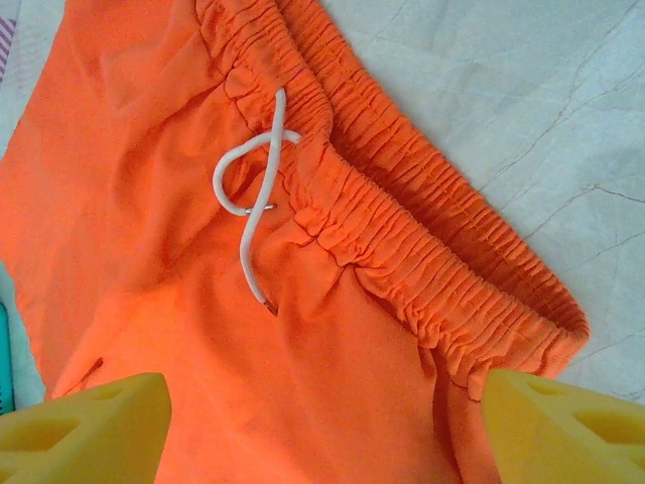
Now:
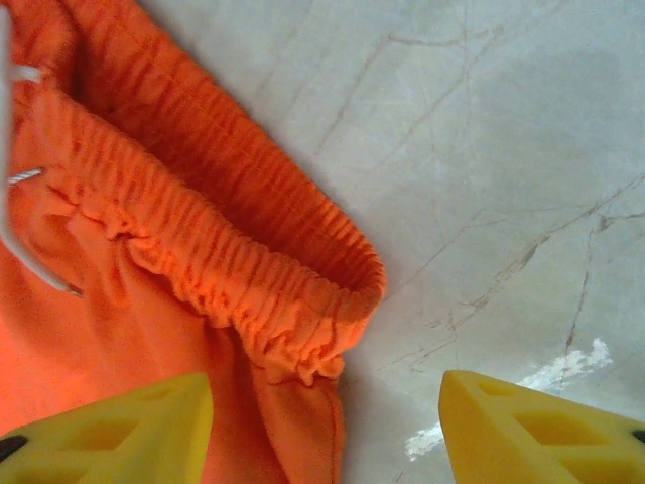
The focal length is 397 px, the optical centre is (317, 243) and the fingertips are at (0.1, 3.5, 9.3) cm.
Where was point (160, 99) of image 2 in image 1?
[396, 166]
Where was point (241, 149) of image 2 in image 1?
[462, 209]
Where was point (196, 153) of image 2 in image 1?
[419, 208]
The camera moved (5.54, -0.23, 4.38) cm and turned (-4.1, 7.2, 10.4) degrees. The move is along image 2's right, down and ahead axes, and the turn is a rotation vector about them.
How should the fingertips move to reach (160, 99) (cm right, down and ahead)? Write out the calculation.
Same point in image 1: (396, 166)
Lens distortion: small
Without the rotation = (396, 166) rotated by (4.1, -7.2, -10.4) degrees = (329, 129)
Parallax in x = 329 − 160 = 169 px
Pixels from centre = 329 − 317 = 12 px
Depth = (focal length × move right − pixels from centre × move ahead) / parallax = (397 × 5.54 − 12 × 4.38) / 169 = (2199.38 − 52.56) / 169 = 2146.82 / 169 = 12.7 cm
Right of the camera = (x − centre x) × depth / focal length = (160 − 317) × 12.7 / 397 = -5.0 cm
Down from the camera = (y − centre y) × depth / focal length = (99 − 243) × 12.7 / 397 = -4.6 cm
Offset = (right, down, depth) − fingertips = (-5.0, -4.6, 12.7) − (0.1, 3.5, 9.3) = (-5.1, -8.1, 3.4) cm
If I closed now, would that point be between the fingertips? no
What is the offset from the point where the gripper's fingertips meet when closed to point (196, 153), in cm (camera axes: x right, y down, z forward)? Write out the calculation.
Same point in image 1: (419, 208)
Lens distortion: small
Without the rotation = (419, 208) rotated by (4.1, -7.2, -10.4) degrees = (358, 167)
Parallax in x = 358 − 196 = 162 px
Pixels from centre = 358 − 317 = 41 px
Depth = (focal length × move right − pixels from centre × move ahead) / parallax = (397 × 5.54 − 41 × 4.38) / 162 = (2199.38 − 179.58) / 162 = 2019.8 / 162 = 12.5 cm
Right of the camera = (x − centre x) × depth / focal length = (196 − 317) × 12.5 / 397 = -3.8 cm
Down from the camera = (y − centre y) × depth / focal length = (153 − 243) × 12.5 / 397 = -2.8 cm
Offset = (right, down, depth) − fingertips = (-3.8, -2.8, 12.5) − (0.1, 3.5, 9.3) = (-3.9, -6.3, 3.2) cm
If I closed now, would that point be between the fingertips? no
